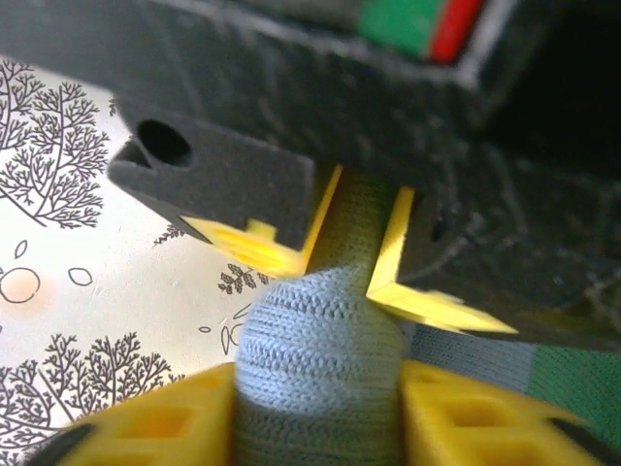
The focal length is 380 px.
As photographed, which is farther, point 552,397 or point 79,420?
point 552,397

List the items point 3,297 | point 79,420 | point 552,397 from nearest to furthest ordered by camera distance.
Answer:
point 79,420
point 3,297
point 552,397

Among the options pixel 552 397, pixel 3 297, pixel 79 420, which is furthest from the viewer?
pixel 552 397

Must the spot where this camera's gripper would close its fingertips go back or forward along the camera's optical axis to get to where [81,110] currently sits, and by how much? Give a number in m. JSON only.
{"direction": "forward", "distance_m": 0.020}

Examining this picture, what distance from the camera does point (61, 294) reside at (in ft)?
0.32

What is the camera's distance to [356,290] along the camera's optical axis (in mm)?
72

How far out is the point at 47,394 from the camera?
3.60 inches

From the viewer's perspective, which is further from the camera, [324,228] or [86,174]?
[86,174]

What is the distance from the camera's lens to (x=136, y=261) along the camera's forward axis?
0.345ft

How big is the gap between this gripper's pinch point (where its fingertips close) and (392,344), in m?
0.03

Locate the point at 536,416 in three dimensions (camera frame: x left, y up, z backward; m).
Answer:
(-0.037, -0.031, -0.063)

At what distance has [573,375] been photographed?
12.3cm

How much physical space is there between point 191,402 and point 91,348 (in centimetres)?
4.3

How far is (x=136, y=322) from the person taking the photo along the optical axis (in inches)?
3.97

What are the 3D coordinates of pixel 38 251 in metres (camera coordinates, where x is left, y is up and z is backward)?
(0.073, -0.005, -0.099)

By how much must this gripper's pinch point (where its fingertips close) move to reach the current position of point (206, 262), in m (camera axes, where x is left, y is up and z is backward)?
(0.032, 0.027, -0.017)

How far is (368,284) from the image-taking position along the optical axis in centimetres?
7.3

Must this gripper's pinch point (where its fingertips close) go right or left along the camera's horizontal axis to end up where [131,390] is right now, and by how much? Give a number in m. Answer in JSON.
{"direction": "left", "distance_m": 0.048}

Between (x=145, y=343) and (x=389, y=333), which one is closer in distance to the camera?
(x=389, y=333)

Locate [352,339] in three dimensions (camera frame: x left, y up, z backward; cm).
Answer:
(-0.7, -2.0, -6.9)

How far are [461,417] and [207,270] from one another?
74 mm

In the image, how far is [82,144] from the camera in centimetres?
11.0

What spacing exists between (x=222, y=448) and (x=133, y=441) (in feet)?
0.05

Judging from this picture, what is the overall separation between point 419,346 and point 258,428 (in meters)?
0.07

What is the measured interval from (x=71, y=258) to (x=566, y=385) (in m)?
0.15

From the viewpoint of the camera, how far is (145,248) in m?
0.11
